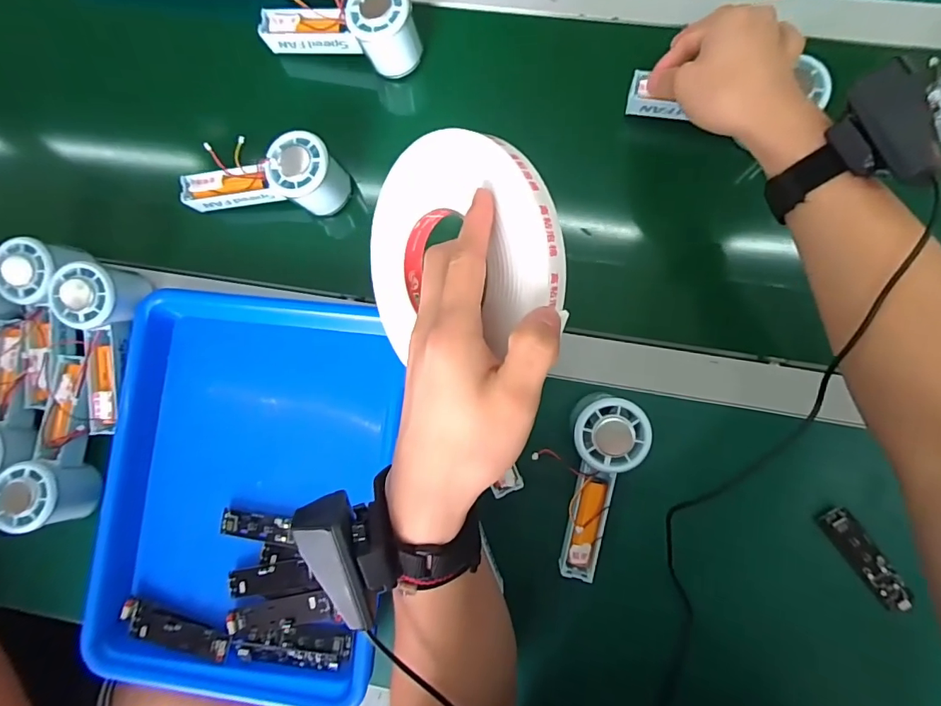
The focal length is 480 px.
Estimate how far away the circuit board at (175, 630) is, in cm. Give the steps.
Edge pixels: (121, 611), (227, 653)
Physical size ≈ 9.9 cm
Size in the image = √((227 - 121)² + (653 - 611)²) = 114 px
Depth = focal length · physical size / size in the image = 480 · 9.9 / 114 = 41.7 cm
